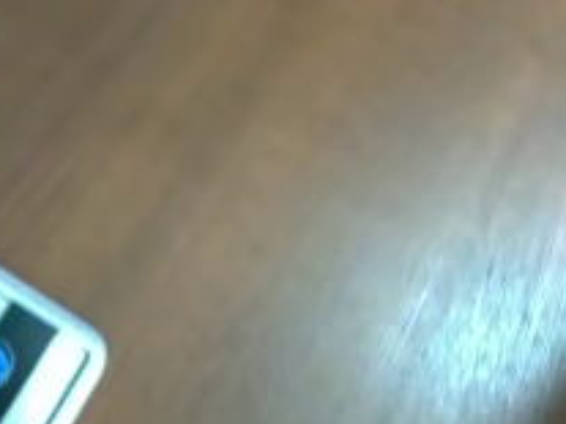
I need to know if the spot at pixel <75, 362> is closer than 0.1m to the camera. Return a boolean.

False

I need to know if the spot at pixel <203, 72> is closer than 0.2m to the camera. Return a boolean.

False

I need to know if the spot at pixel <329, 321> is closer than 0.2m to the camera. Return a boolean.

False

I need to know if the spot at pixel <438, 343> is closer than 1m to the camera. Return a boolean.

True

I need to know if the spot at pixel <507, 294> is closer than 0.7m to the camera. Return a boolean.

True

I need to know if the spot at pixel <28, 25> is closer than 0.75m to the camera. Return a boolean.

True

